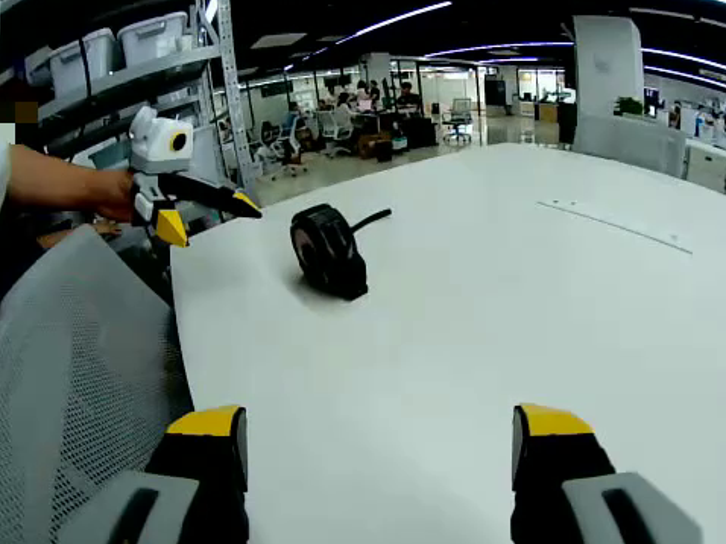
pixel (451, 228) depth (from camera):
44.8 cm
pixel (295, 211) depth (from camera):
62.1 cm
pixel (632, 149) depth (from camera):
73.2 cm
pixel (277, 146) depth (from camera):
495.2 cm
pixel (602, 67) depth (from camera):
303.0 cm
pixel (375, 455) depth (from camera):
17.7 cm
